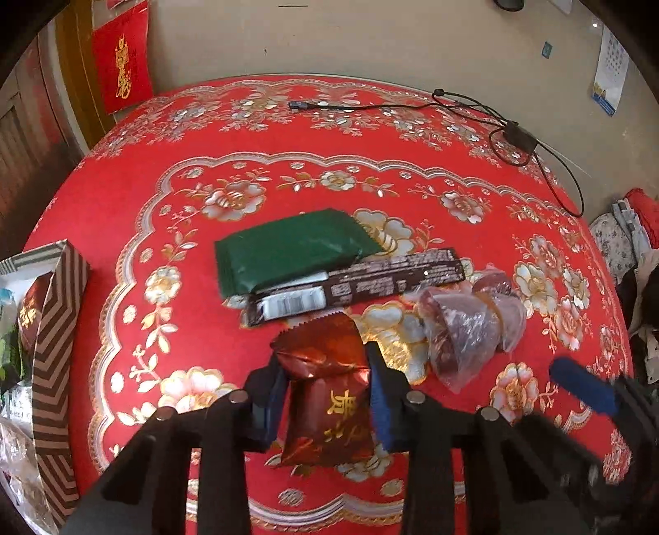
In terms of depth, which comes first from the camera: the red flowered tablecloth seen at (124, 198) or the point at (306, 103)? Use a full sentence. The red flowered tablecloth seen at (124, 198) and the point at (306, 103) differ in depth, and the closer of them is the red flowered tablecloth seen at (124, 198).
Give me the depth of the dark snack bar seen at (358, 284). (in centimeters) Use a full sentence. In camera coordinates, the dark snack bar seen at (358, 284) has a depth of 14.0 cm.
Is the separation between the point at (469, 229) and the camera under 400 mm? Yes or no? Yes.
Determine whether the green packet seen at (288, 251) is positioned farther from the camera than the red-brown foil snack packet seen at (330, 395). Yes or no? Yes.
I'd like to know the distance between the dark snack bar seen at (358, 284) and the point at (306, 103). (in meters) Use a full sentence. Measured point to point, the dark snack bar seen at (358, 284) and the point at (306, 103) are 0.263 m apart.
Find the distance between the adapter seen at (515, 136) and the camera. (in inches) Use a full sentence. The depth of the adapter seen at (515, 136) is 12.0 in.
